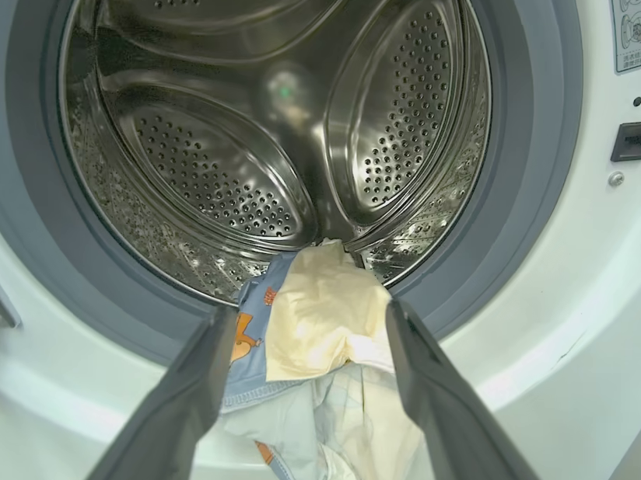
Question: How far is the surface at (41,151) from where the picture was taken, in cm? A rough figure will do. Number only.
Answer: 21

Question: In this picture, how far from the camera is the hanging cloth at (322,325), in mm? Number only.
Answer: 260

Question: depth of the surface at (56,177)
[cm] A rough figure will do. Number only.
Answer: 23

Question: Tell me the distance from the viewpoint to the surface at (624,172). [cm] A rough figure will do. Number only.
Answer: 21

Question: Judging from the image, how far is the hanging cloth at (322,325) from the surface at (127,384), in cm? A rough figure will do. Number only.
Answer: 14

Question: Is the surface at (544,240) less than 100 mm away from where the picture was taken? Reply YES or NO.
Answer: NO.

